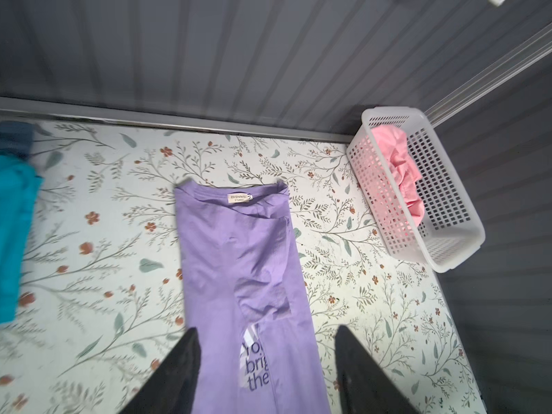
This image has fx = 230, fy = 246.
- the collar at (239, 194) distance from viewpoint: 43.1 cm
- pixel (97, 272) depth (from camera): 29.6 cm
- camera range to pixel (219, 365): 32.8 cm
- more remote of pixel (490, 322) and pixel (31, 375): pixel (490, 322)
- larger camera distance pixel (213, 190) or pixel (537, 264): pixel (537, 264)
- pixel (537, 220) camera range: 50.7 cm
